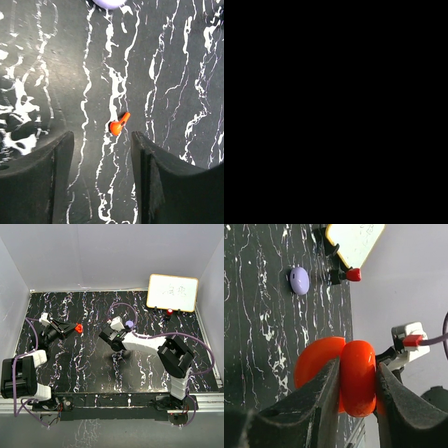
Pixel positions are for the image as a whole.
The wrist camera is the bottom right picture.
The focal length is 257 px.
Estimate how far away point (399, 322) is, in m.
0.889
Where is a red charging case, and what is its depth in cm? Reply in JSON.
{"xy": [357, 377], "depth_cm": 13.5}
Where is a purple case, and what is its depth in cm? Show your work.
Position in the image: (298, 280)
Opposite edges: (299, 267), (299, 294)
Span in the image = 294 - 267 = 27 px
Physical span ~ 4.7 cm
Depth = focal length * physical span / span in the image = 257 * 4.7 / 27 = 44.7 cm
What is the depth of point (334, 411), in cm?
11.2
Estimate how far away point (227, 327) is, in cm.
28.4
